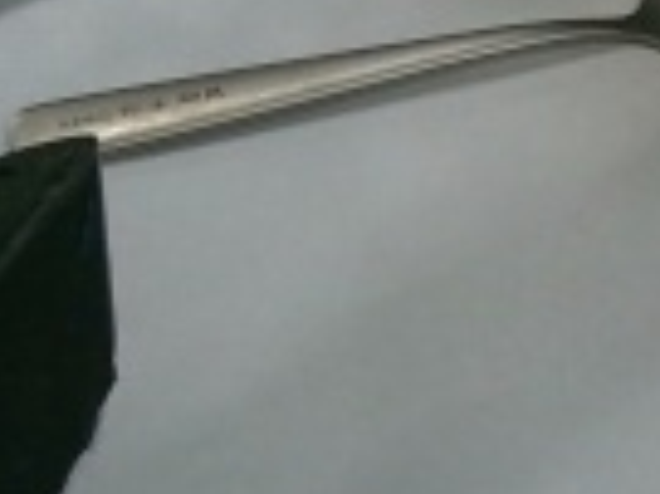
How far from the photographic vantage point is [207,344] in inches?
7.00

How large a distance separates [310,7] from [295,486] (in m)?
0.098

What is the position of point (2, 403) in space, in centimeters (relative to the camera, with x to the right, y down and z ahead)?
(-2.3, 1.1, 7.9)

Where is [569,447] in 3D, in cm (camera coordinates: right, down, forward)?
(4.0, 3.3, 17.8)

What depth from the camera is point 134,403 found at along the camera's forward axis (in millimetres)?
172

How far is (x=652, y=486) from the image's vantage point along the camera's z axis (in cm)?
17.7

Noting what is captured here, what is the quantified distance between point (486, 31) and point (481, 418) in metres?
0.084

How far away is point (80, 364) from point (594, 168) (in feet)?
0.449

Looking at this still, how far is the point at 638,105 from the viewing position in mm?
216

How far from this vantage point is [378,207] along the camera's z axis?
0.640 ft

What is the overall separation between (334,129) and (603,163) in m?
0.054

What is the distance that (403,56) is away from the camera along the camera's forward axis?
8.39 inches

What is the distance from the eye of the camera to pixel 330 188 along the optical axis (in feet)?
0.641

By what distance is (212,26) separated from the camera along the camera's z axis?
8.26 inches

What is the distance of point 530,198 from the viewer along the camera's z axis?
201mm

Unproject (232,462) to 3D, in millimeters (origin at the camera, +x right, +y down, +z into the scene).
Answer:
(-15, 32, 169)

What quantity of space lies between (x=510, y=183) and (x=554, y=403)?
4.4 cm
